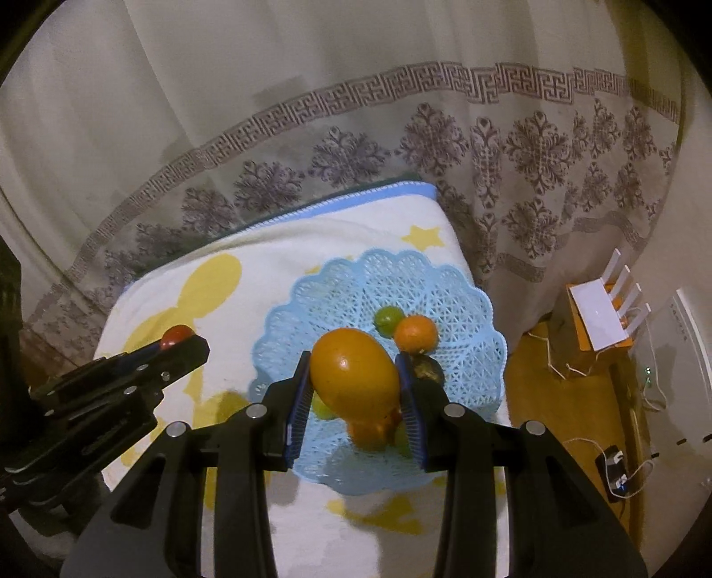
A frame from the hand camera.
The red tomato at (176, 334) lies, in relation to the light blue lattice basket at (345, 295), on the left side of it in the image.
Which way the red tomato at (176, 334) moves to reach the large orange at (354, 376), left or right in the image: right.
toward the large orange at (354, 376), the camera-relative depth direction for the light blue lattice basket at (345, 295): closer
the light blue lattice basket at (345, 295) is the destination; in depth from the camera, the red tomato at (176, 334) goes farther
